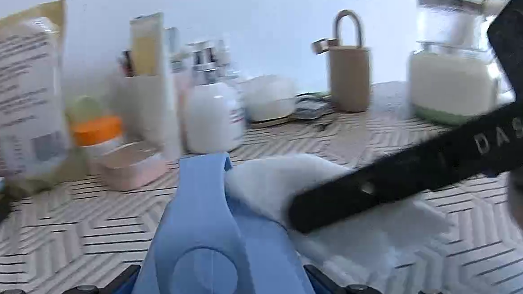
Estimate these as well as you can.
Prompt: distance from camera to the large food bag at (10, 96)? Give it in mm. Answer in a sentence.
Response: Measured from the camera, the large food bag at (10, 96) is 314 millimeters away.

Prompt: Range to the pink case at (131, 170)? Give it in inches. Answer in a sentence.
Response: Seen from the camera, the pink case at (131, 170) lies at a depth of 13.1 inches.

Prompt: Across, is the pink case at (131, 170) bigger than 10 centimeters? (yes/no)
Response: No

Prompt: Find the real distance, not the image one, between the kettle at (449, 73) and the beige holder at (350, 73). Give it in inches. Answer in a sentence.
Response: The kettle at (449, 73) and the beige holder at (350, 73) sit about 6.2 inches from each other.

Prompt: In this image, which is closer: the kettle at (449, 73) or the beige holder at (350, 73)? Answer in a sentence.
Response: Checking the kettle at (449, 73) against the beige holder at (350, 73), the one with less depth is the kettle.

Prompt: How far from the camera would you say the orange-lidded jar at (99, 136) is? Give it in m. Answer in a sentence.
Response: Along the camera's viewing axis, the orange-lidded jar at (99, 136) is 0.376 meters out.

